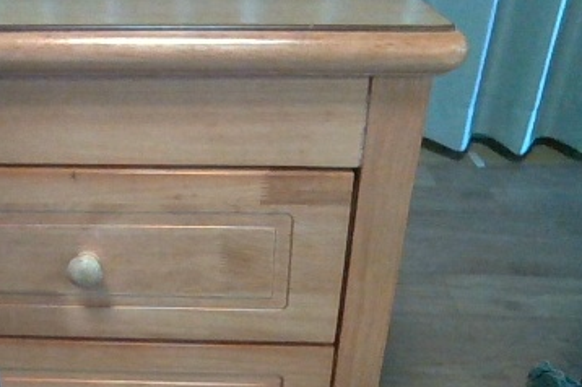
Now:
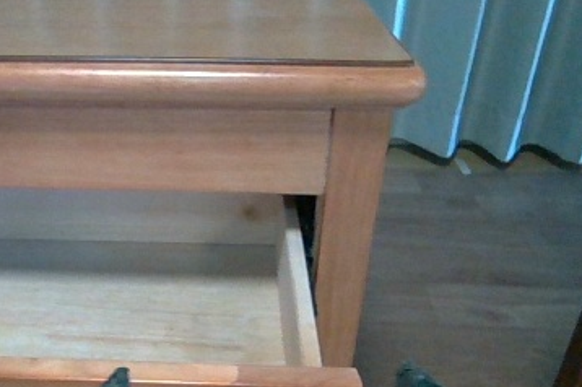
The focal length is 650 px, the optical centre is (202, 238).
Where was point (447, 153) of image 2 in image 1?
[461, 147]
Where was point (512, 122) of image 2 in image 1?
[527, 114]
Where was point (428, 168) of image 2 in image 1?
[441, 161]
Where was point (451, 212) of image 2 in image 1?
[467, 203]
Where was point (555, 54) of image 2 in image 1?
[569, 44]
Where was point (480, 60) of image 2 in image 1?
[494, 52]
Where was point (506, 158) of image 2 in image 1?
[520, 151]
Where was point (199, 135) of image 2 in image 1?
[233, 106]
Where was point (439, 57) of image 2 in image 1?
hidden
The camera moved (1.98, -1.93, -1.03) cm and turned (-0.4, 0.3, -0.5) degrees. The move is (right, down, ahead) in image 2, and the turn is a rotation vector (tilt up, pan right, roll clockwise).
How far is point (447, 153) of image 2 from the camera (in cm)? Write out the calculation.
Same point in image 1: (461, 147)
Lens distortion: small
Corrected for the turn = (461, 147) rotated by (0.4, -0.3, 0.5) degrees = (458, 145)
Shift in x = 458 − 447 = 11 px
Pixels from centre = 458 − 202 = 256 px
Depth = (focal length × move right − pixels from centre × move ahead) / shift = (650 × 1.98 − 256 × (-1.03)) / 11 = (1287 − (-263.68)) / 11 = 1550.68 / 11 = 141.0 cm
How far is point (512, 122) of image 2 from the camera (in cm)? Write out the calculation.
Same point in image 1: (527, 114)
Lens distortion: small
Corrected for the turn = (527, 114) rotated by (0.4, -0.3, 0.5) degrees = (524, 112)
Shift in x = 524 − 512 = 12 px
Pixels from centre = 524 − 202 = 322 px
Depth = (focal length × move right − pixels from centre × move ahead) / shift = (650 × 1.98 − 322 × (-1.03)) / 12 = (1287 − (-331.66)) / 12 = 1618.66 / 12 = 134.9 cm
